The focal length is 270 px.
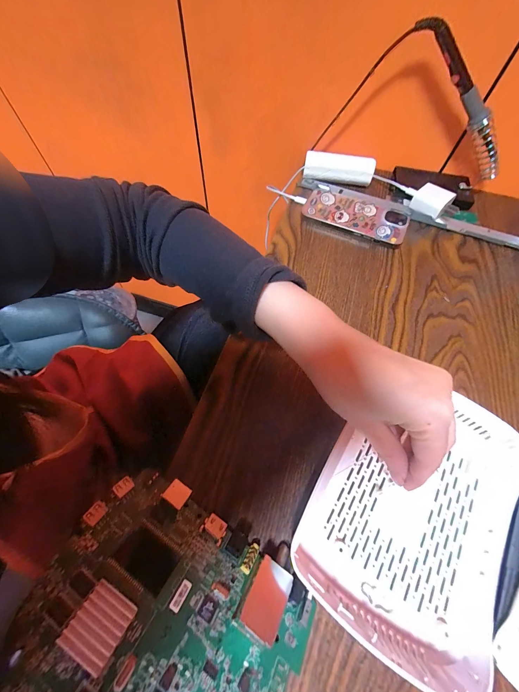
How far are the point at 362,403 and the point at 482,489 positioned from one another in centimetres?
15.7

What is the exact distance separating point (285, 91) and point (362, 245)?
0.264 metres

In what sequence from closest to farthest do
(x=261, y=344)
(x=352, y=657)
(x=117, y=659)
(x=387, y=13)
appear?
1. (x=117, y=659)
2. (x=352, y=657)
3. (x=261, y=344)
4. (x=387, y=13)

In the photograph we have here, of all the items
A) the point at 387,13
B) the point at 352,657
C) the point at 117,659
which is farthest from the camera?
the point at 387,13

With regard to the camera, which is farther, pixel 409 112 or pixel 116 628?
pixel 409 112

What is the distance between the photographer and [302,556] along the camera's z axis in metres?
0.200

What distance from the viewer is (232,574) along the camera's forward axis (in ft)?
0.621

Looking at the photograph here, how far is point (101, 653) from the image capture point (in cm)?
14.4

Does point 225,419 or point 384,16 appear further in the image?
point 384,16

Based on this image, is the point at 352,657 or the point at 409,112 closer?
the point at 352,657

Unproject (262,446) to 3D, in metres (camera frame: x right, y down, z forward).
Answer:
(0.002, 0.089, 0.240)

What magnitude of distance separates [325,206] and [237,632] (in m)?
0.439

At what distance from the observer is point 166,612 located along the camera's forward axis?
0.168 meters

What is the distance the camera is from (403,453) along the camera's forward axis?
0.178 metres

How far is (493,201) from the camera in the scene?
414 mm

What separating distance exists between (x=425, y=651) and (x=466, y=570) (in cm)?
5.9

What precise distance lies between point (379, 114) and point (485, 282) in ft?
0.913

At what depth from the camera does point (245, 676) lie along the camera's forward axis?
159 mm

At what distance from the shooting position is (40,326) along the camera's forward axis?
49.0cm

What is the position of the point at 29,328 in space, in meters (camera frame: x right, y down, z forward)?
(-0.420, -0.033, 0.482)

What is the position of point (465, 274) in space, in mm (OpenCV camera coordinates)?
(263, -92, 342)

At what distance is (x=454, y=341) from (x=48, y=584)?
0.393 m

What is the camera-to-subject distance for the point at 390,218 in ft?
1.200
